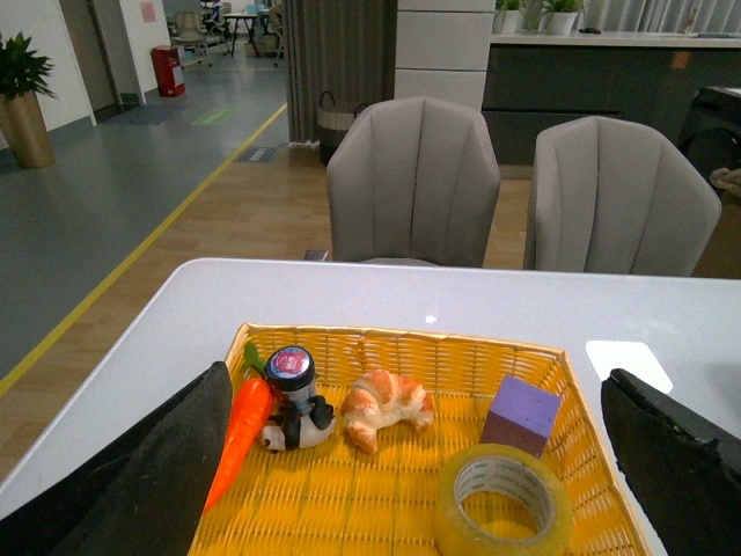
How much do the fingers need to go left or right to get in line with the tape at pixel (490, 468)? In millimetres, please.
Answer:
Roughly 102 mm to the right.
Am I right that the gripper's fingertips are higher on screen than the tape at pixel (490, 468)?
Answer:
Yes.
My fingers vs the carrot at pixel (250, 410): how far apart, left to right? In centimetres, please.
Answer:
12.4 cm to the left, roughly.
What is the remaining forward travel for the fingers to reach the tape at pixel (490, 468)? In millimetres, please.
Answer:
It's 201 mm.
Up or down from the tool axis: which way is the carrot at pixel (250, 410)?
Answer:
Go down.
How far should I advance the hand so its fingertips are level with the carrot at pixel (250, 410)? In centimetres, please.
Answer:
25.0 cm along the approach axis.
